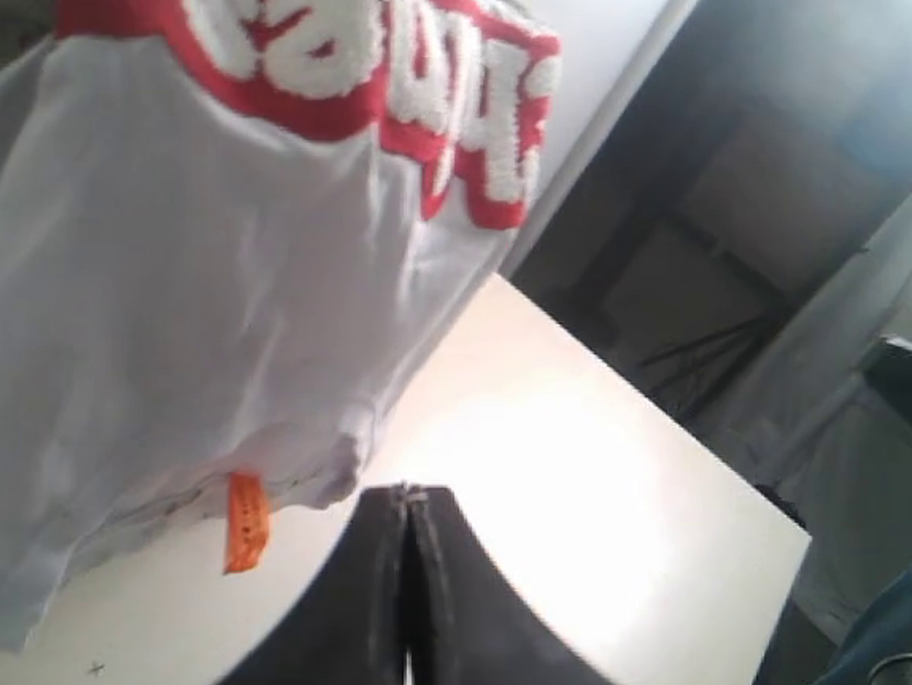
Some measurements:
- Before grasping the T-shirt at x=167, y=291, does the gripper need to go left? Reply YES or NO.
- YES
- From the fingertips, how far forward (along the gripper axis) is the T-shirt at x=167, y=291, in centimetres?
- 13.6 centimetres
